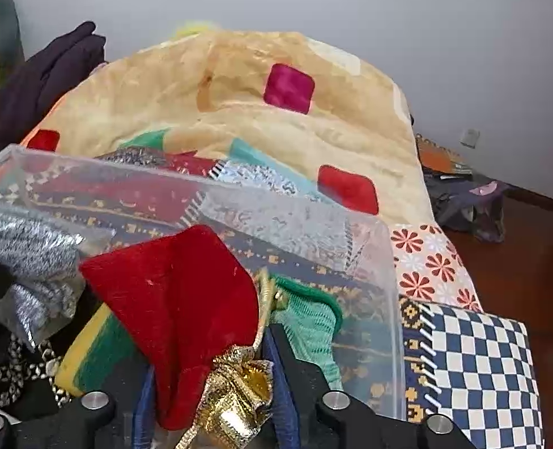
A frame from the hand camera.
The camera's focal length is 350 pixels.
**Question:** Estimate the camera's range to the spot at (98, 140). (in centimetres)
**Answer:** 52.7 cm

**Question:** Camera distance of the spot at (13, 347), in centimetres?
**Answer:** 12.1 cm

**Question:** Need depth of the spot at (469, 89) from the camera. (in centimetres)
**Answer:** 132.8 cm

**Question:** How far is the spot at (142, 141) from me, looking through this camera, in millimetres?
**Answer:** 483 mm

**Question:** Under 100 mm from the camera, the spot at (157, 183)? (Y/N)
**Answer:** N

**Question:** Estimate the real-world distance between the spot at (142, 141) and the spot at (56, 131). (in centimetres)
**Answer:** 20.7 cm

